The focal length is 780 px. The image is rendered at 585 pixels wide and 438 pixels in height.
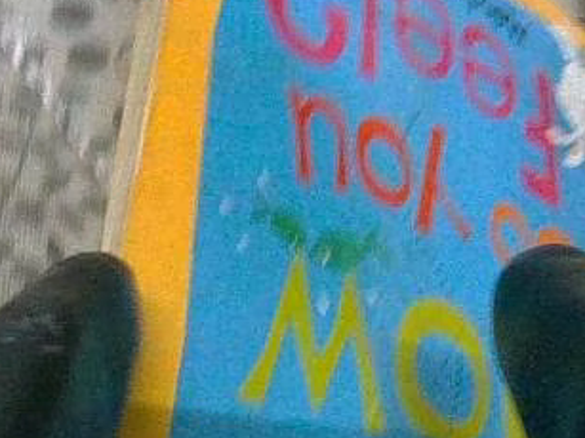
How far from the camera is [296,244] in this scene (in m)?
0.131

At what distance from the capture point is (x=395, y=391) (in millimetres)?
134

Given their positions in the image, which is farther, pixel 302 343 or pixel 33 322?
pixel 302 343

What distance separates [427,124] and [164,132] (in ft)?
0.210

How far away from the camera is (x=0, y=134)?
11.3 cm

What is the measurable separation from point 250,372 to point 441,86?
0.086 meters

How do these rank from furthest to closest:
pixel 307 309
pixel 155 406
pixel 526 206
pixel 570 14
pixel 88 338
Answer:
pixel 570 14
pixel 526 206
pixel 307 309
pixel 155 406
pixel 88 338

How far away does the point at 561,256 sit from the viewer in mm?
97

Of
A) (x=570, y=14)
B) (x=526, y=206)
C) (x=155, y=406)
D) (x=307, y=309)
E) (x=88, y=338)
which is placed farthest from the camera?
(x=570, y=14)

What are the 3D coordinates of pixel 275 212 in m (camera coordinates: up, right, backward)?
(0.001, -0.003, -0.130)

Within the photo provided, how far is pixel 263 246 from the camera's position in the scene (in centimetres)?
12.7

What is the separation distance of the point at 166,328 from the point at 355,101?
0.063 metres

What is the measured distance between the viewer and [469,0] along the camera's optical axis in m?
0.194

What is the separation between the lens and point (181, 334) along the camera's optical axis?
113 mm

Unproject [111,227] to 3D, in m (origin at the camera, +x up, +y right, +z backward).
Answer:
(-0.001, -0.027, -0.116)

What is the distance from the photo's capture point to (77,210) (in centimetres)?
11.5

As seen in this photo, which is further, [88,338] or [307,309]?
[307,309]

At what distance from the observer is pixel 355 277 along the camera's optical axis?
0.137 metres

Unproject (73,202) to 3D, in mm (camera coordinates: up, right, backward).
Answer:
(2, -33, -115)

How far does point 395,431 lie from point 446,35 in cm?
9.4

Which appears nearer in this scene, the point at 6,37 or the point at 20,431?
the point at 20,431

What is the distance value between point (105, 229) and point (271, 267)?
27 millimetres

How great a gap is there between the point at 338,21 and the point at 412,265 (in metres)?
0.051
